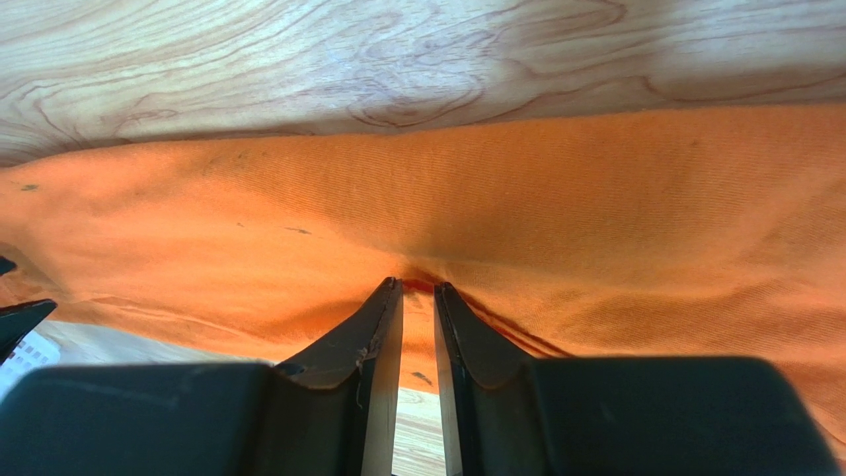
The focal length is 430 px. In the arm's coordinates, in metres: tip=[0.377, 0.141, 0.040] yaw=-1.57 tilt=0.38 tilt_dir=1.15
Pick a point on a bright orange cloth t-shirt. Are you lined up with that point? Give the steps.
Bright orange cloth t-shirt: pixel (596, 198)
Where the gripper would land: (423, 270)
Gap right in the picture: about 0.048 m
Gap up in the picture: about 0.050 m
Picture right, in the arm's axes = (cos(yaw), sin(yaw)) = (cos(-1.57), sin(-1.57)) = (0.001, -1.000)
Picture up, in the arm's axes = (-sin(yaw), cos(yaw)) = (1.000, 0.001)
Move = gap right * picture right + gap up * picture up = 0.048 * (0.001, -1.000) + 0.050 * (1.000, 0.001) = (0.050, -0.048) m
Goal = tip + move = (0.377, 0.141) + (0.050, -0.048) = (0.427, 0.093) m
Length of the move = sqrt(0.050^2 + (-0.048)^2) = 0.069 m
Lined up (within 0.02 m)? 0.069 >= 0.02, so no
